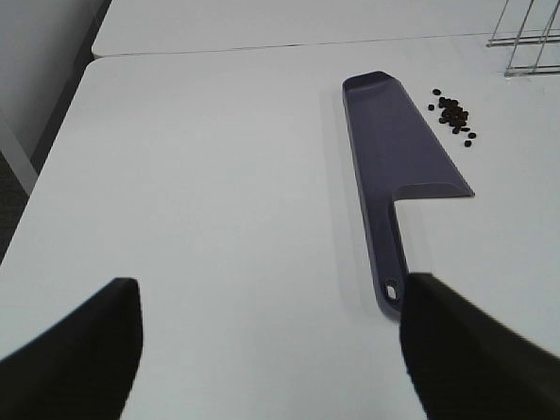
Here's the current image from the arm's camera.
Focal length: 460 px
### what is distance between the surface at (503, 162) and the surface at (204, 99)
(a) 761 mm
(b) 361 mm
(c) 1603 mm
(b) 361 mm

### Based on this photo, what's the distance between the surface at (22, 418) and the surface at (145, 68)?
(a) 2506 mm
(b) 1271 mm
(c) 4941 mm
(d) 644 mm
(d) 644 mm

### Work out how far the surface at (487, 210) is from the camera's viewpoint.
(a) 467 mm
(b) 277 mm
(a) 467 mm

### Check the photo: how much farther is the surface at (503, 162) than the surface at (61, 366)?
(a) 952 mm
(b) 433 mm
(c) 642 mm
(b) 433 mm

### Looking at this photo, what's the depth of the surface at (434, 330)?
(a) 56 mm
(b) 187 mm
(c) 31 mm
(d) 103 mm
(d) 103 mm

### How far away does the surface at (204, 99) sit from the point where this was shot?
(a) 1174 mm
(b) 595 mm
(c) 153 mm
(d) 302 mm
(b) 595 mm

### What distance is the surface at (145, 68) from the camera at?
(a) 962 mm
(b) 647 mm
(c) 436 mm
(d) 1429 mm
(b) 647 mm

